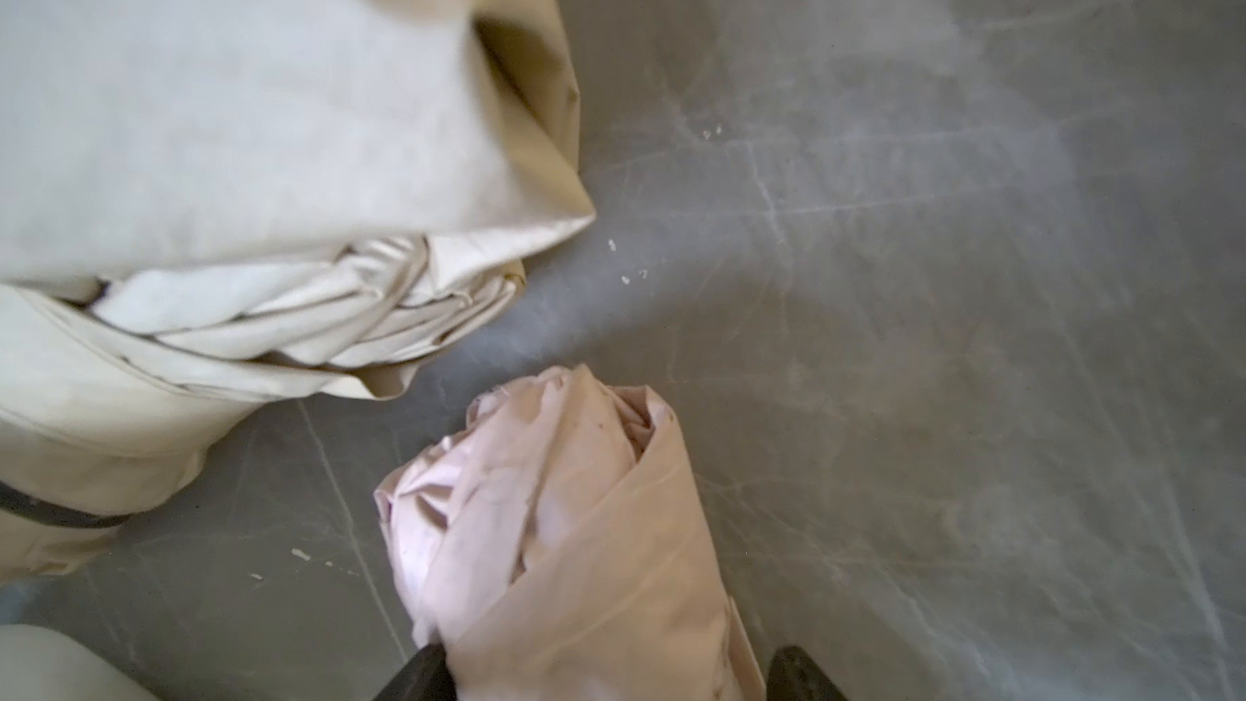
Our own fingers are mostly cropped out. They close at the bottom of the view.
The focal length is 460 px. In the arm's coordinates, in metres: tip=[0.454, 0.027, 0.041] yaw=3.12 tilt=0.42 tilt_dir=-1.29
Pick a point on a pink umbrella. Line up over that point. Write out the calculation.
Pink umbrella: pixel (573, 565)
Going straight down, the gripper lands at: (604, 672)
Gap right in the picture ≈ -0.004 m
Gap up in the picture ≈ 0.027 m
Picture right, in the arm's axes = (cos(yaw), sin(yaw)) = (cos(3.12), sin(3.12)) = (-1.000, 0.022)
Picture up, in the arm's axes = (-sin(yaw), cos(yaw)) = (-0.022, -1.000)
Move = gap right · picture right + gap up · picture up = -0.004 · (-1.000, 0.022) + 0.027 · (-0.022, -1.000) = (0.003, -0.027) m
Goal = tip + move = (0.454, 0.027) + (0.003, -0.027) = (0.457, 0.000) m
Length of the move = √(0.003² + (-0.027)²) = 0.027 m
Lined up before moving (within 0.02 m)? 0.027 ≥ 0.02, so no
